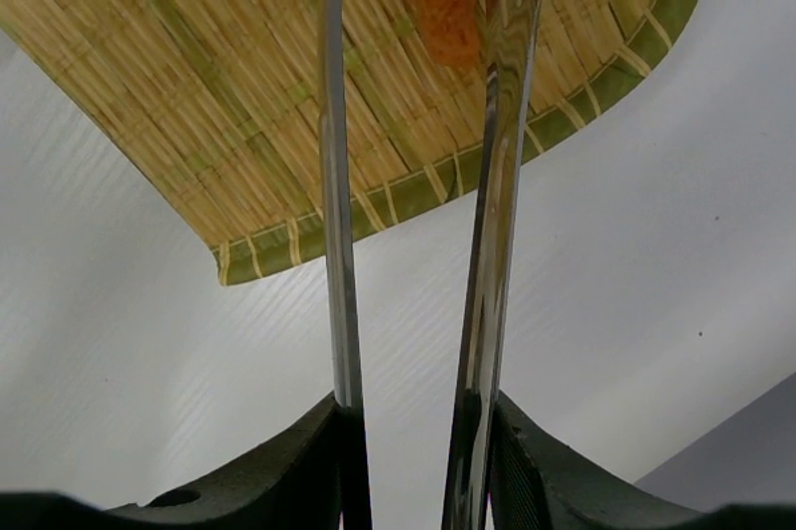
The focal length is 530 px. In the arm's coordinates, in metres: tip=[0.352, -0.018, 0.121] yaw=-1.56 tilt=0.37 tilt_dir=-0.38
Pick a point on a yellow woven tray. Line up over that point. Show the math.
Yellow woven tray: at (201, 86)
Going straight down, the gripper lands at: (382, 252)
Offset right in the image ~ -0.062 m
Offset up in the image ~ 0.073 m
Image right, in the arm's axes = (cos(yaw), sin(yaw)) = (cos(-1.56), sin(-1.56)) = (0.011, -1.000)
Image up, in the arm's axes = (-sin(yaw), cos(yaw)) = (1.000, 0.011)
Move = offset right * image right + offset up * image up = -0.062 * (0.011, -1.000) + 0.073 * (1.000, 0.011) = (0.072, 0.063) m
Goal = tip + move = (0.352, -0.018) + (0.072, 0.063) = (0.424, 0.045) m
Distance to move = sqrt(0.072**2 + 0.063**2) = 0.096 m
Lined up to begin with (within 0.02 m)? 0.096 >= 0.02, so no
